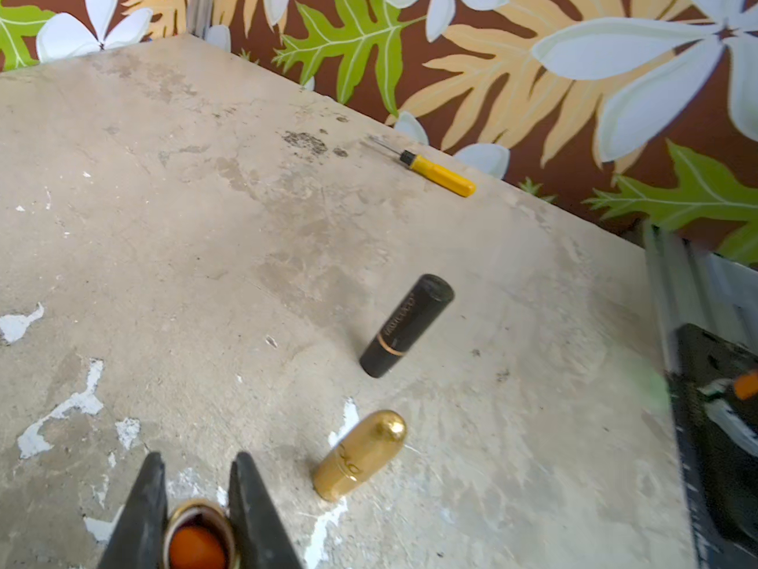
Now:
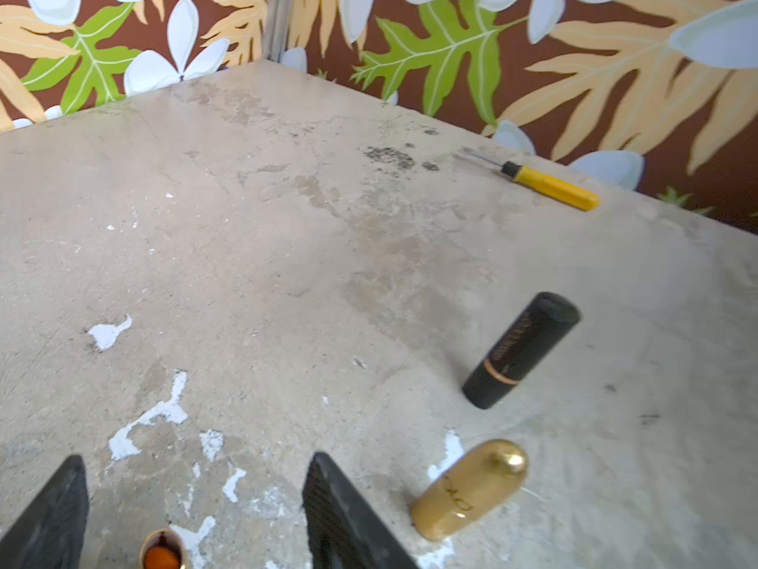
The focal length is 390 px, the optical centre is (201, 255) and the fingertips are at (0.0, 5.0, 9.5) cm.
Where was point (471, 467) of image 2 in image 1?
[361, 436]
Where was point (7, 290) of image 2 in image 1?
out of view
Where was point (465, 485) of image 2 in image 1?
[356, 452]
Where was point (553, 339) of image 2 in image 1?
[432, 315]
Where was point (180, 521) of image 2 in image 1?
[94, 513]
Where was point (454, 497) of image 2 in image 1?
[348, 463]
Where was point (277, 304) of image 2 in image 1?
[196, 287]
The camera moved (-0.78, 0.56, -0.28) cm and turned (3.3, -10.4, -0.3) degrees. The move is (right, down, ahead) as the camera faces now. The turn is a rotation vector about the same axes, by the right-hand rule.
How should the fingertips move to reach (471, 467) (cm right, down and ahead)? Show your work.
In image 1: (361, 436)
Lens distortion: small
With the camera's turn undone = (361, 436) rotated by (-3.3, 10.4, 0.3) degrees = (457, 486)
Shift in y = 486 - 467 = 19 px
Pixels from centre = 486 - 255 = 231 px
Depth = (focal length × move down - pixels from centre × move ahead) / shift = (390 × 0.56 - 231 × (-0.28)) / 19 = (218.4 - (-64.68)) / 19 = 283.08 / 19 = 14.9 cm
Right of the camera ≈ 10.3 cm
Down from the camera ≈ 7.6 cm
Offset = (right, down, depth) - fingertips = (10.3, 7.6, 14.9) - (0.0, 5.0, 9.5) = (10.3, 2.6, 5.4) cm
Between the fingers? no
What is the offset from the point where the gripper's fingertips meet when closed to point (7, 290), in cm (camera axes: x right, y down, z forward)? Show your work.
In image 1: out of view, so can't triangulate
Depth ≈ 29.3 cm
Right of the camera = (x - centre x) × depth / focal length = (7 - 201) × 29.3 / 390 = -14.6 cm
Down from the camera = (y - centre y) × depth / focal length = (290 - 255) × 29.3 / 390 = 2.6 cm
Offset = (right, down, depth) - fingertips = (-14.6, 2.6, 29.3) - (0.0, 5.0, 9.5) = (-14.6, -2.4, 19.8) cm
Between the fingers? no
